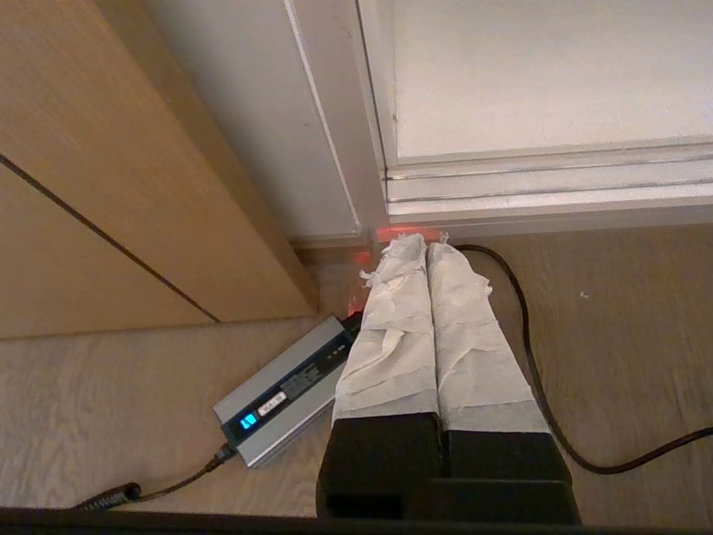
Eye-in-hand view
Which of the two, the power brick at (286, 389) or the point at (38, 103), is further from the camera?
The power brick at (286, 389)
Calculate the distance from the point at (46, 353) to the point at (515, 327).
~30.1 inches
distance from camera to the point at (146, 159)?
~15.8 inches
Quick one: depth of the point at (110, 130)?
~14.6 inches
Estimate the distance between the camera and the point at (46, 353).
~32.4 inches
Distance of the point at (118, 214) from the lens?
~18.8 inches
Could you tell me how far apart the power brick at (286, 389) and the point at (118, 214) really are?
~12.9 inches
